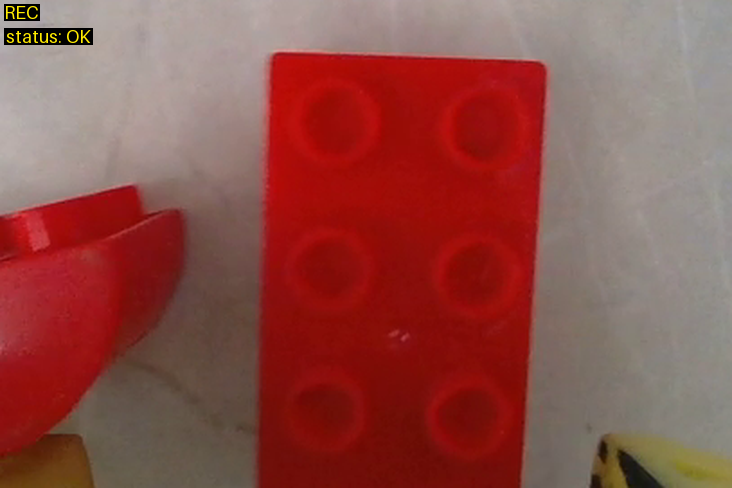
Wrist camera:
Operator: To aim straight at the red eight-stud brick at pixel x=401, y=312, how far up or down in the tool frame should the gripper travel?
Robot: 2.6 centimeters up
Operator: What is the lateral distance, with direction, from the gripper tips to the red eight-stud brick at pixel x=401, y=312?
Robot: 0.7 centimeters right
